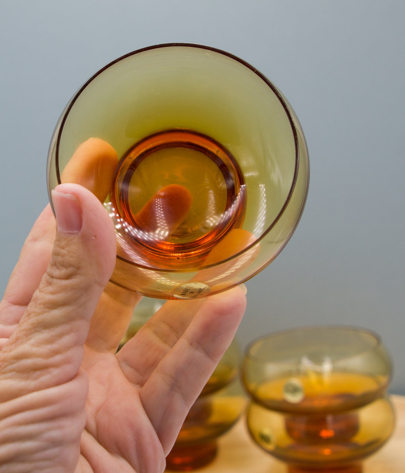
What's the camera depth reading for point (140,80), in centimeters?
27.4 cm

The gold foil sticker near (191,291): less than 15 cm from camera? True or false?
false

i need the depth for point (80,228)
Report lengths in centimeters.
24.7 cm

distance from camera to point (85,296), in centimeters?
25.5 cm

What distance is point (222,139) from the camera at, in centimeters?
29.2 cm

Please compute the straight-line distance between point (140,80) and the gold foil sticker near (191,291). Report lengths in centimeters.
8.3 cm

